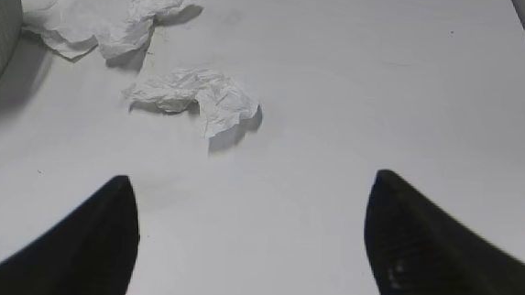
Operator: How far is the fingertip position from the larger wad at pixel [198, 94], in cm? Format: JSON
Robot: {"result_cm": 28.2}
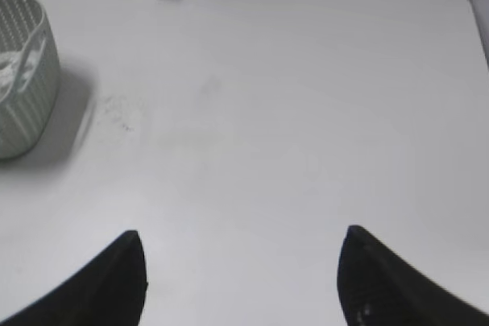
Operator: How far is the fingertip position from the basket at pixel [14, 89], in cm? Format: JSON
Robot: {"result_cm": 28.7}
